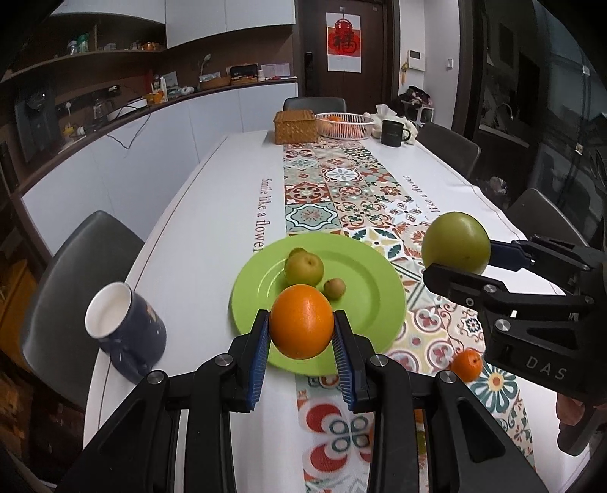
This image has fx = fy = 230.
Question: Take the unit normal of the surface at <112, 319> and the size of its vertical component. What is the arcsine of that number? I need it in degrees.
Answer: 79°

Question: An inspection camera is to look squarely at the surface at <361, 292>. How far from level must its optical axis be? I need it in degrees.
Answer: 88°

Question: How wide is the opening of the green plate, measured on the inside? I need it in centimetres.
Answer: 19.7 cm

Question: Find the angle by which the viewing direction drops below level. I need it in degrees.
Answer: 42°

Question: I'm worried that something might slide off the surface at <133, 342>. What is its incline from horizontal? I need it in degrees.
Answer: 88°

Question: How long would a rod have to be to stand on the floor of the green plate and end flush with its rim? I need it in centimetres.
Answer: 1.6 cm

